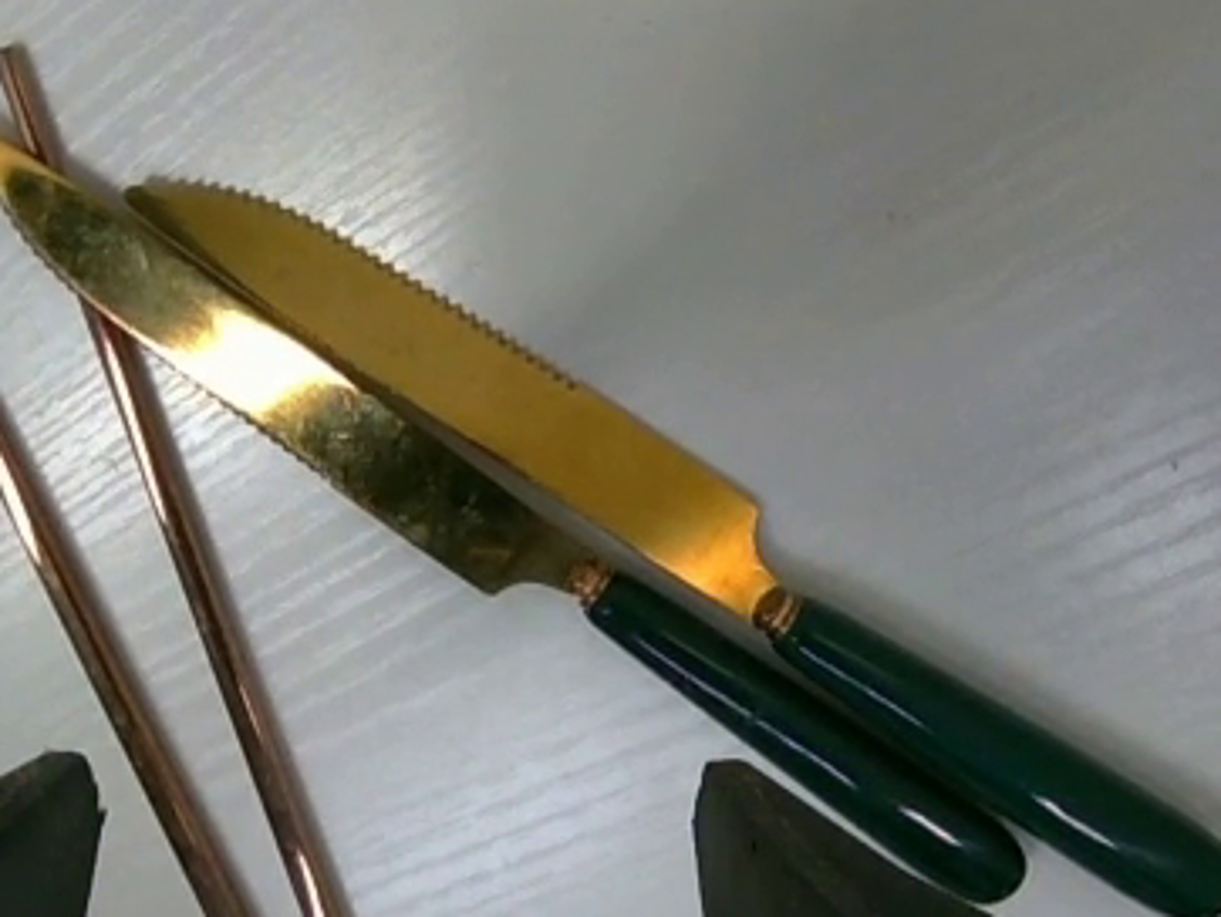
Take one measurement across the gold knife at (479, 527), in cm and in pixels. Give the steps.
Actual size ≈ 1.4 cm
Edges: (452, 567), (504, 492)
Size in pixels = √((504 − 452)² + (567 − 492)²) = 91 px
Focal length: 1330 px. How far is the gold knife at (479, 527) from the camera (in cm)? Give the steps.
Depth = focal length × actual size ÷ size in pixels = 1330 × 1.4 ÷ 91 = 20.5 cm
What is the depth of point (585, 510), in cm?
19.8
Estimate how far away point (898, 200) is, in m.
0.178
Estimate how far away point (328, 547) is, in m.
0.213
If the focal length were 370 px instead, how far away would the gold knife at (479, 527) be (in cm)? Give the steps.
Depth = focal length × actual size ÷ size in pixels = 370 × 1.4 ÷ 91 = 5.7 cm
